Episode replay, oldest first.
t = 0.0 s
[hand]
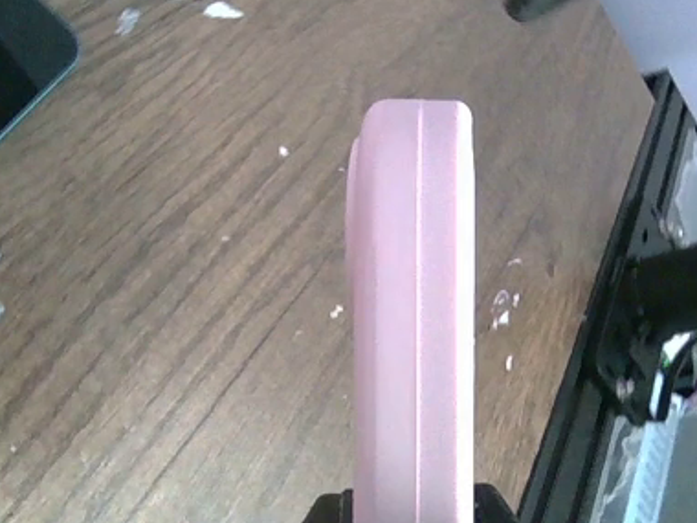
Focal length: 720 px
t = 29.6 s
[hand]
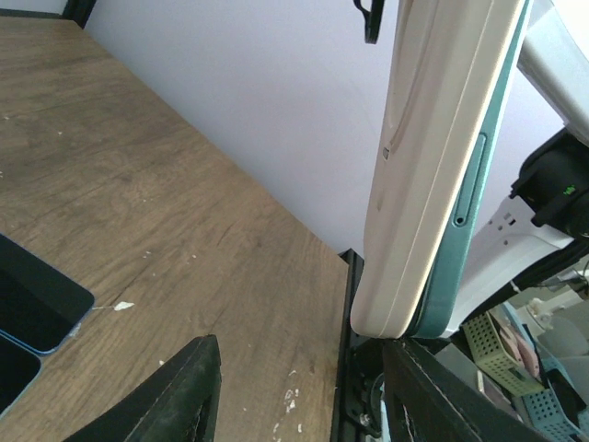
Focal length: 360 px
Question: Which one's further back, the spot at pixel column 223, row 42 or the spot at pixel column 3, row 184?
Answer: The spot at pixel column 223, row 42

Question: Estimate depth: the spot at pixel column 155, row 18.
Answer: Around 679 millimeters

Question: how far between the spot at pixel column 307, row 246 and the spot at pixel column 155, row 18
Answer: Around 522 millimeters

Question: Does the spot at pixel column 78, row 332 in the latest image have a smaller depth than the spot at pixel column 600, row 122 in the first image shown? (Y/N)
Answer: Y

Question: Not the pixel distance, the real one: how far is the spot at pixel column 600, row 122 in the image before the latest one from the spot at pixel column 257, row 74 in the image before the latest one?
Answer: Around 349 millimeters

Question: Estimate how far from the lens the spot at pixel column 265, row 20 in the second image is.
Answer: Around 647 millimeters

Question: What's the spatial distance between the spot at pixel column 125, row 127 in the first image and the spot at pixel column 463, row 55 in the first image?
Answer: Around 254 millimeters

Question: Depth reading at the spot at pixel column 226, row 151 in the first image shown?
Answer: Around 316 millimeters

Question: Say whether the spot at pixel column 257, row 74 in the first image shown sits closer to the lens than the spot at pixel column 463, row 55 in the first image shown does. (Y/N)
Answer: Y

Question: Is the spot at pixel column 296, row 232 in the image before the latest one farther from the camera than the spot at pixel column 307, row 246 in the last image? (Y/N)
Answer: N

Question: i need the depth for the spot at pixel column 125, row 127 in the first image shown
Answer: Around 286 millimeters

